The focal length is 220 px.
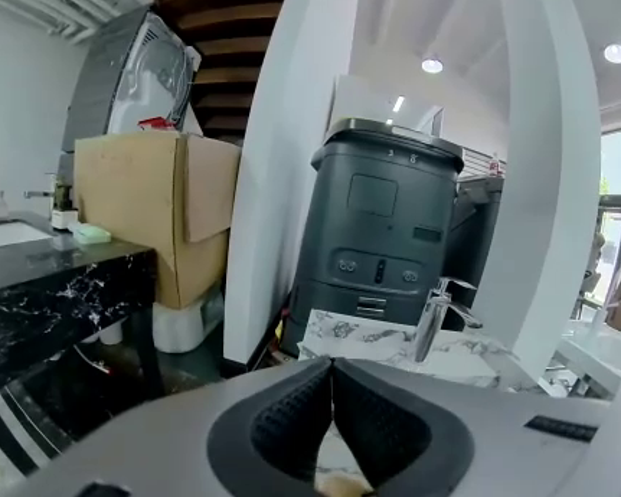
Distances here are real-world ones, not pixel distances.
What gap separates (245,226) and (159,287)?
30.9 centimetres

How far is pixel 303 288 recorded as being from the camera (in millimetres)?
797

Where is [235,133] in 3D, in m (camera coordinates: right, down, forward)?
(-0.860, -1.301, 2.260)

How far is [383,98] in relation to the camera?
3.979 meters

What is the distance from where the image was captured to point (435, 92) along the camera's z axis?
3749 mm

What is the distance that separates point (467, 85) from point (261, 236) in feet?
19.319

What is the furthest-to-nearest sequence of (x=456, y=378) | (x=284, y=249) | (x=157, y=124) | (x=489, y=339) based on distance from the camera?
(x=284, y=249)
(x=157, y=124)
(x=489, y=339)
(x=456, y=378)

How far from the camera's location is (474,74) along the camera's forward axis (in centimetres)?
339.9

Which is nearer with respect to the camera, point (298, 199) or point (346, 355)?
point (346, 355)

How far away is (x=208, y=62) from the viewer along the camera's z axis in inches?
61.97

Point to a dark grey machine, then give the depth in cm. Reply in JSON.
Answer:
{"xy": [389, 228], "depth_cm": 69.4}

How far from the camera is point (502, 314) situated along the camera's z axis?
47.6 cm

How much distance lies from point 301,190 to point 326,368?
1.182 meters

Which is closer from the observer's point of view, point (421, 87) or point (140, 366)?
point (140, 366)

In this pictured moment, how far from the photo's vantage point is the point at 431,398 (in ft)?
0.195

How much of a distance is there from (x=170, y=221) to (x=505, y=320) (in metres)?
0.917

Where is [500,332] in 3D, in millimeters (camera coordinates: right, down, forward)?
(535, 239, 463)

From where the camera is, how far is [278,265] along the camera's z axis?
1026 millimetres
